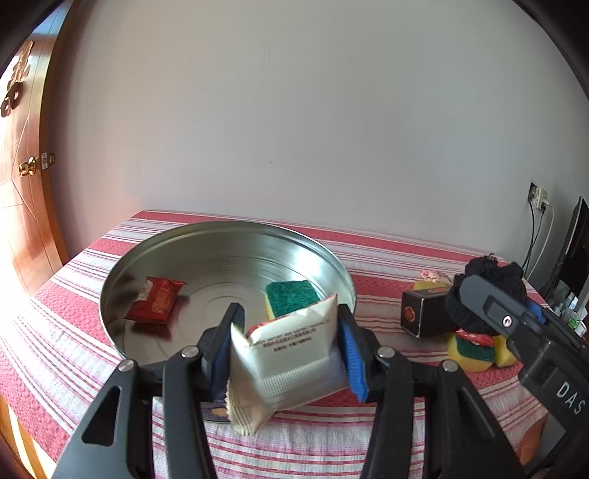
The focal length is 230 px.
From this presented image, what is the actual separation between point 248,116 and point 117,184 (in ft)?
1.35

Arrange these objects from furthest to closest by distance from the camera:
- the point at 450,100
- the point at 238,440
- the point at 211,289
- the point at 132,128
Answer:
the point at 132,128
the point at 450,100
the point at 211,289
the point at 238,440

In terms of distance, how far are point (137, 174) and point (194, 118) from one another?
212mm

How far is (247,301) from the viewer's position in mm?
260

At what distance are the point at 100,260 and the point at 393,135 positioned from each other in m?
0.63

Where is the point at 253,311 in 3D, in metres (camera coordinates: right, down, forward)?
(-0.039, 0.067, 0.248)

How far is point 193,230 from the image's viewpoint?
29.6 cm

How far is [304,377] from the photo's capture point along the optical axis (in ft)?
0.28

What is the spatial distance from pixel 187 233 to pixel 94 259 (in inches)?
8.12

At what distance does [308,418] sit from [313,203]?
0.43 m

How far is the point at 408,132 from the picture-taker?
399mm

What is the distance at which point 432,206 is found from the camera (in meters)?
0.48

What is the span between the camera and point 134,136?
1.365 ft

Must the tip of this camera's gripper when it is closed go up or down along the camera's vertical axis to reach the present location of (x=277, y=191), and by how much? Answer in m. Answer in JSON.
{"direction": "up", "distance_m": 0.169}

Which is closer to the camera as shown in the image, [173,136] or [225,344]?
[225,344]

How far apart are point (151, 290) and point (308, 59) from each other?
1.620 feet

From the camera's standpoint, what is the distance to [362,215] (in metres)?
0.50

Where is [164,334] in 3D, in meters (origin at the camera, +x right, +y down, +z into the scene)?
(-0.127, 0.085, 0.197)

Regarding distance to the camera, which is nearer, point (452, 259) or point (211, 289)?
point (211, 289)

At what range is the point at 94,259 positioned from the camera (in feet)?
0.94

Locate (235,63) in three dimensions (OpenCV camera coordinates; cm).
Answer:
(-11.2, -39.7, 34.4)

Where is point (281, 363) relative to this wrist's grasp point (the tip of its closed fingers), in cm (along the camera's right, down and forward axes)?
(-0.2, 1.0, -4.7)

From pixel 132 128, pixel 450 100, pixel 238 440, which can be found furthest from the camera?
pixel 132 128

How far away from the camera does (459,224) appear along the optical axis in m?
0.49

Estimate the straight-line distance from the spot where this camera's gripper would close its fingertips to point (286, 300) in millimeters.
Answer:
92

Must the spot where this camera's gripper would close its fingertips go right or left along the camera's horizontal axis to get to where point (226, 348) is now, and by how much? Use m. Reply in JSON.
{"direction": "left", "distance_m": 0.026}

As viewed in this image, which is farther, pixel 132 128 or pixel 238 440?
pixel 132 128
